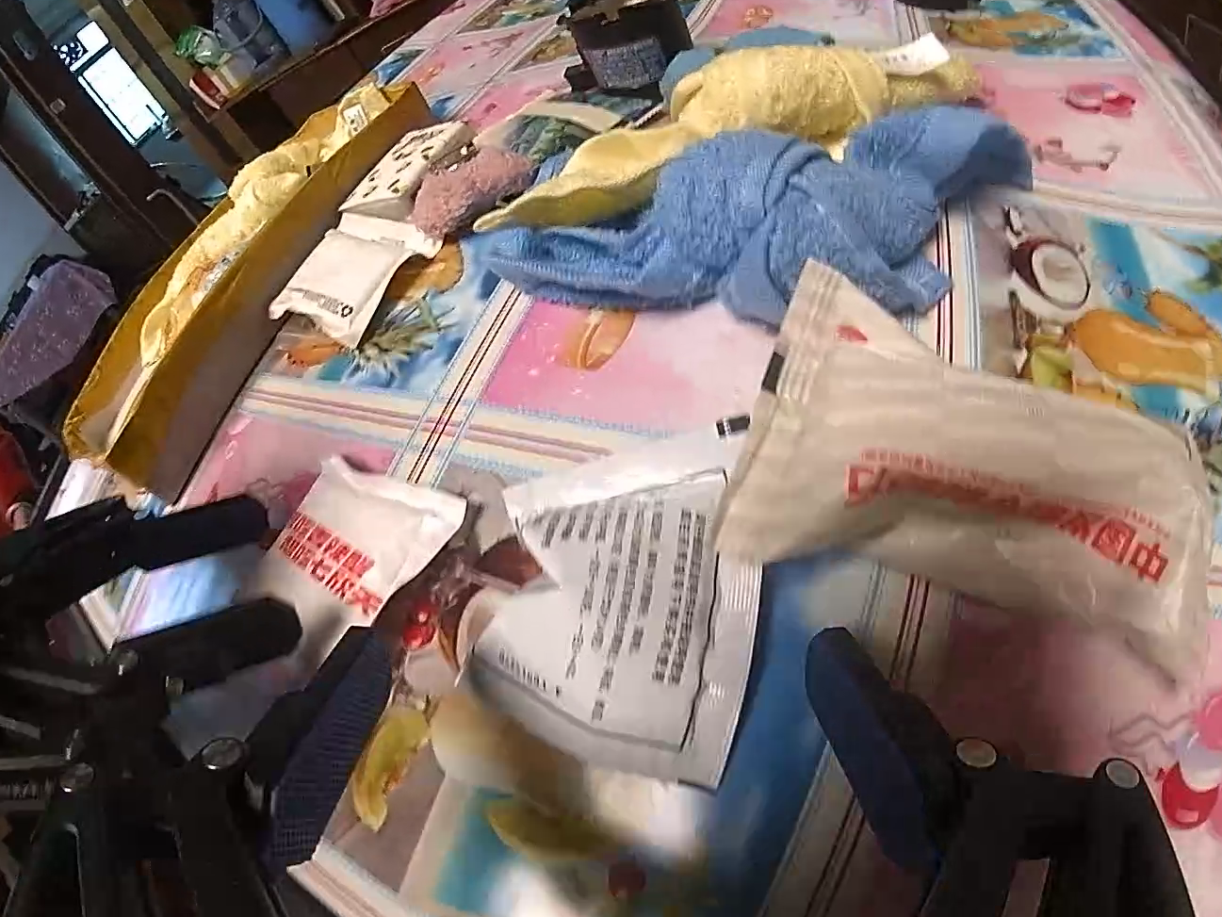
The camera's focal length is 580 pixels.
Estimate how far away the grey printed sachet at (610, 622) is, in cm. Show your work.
Actual size: about 7.8 cm
Endpoints: (583, 760), (647, 442)
Size in pixels = sqrt((647 - 583)^2 + (760 - 442)^2) = 324 px
Distance from the camera = focal length * actual size / size in pixels = 580 * 7.8 / 324 = 14.0 cm
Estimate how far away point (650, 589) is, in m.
0.127
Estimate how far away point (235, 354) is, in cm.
23.7
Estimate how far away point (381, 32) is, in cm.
112.9
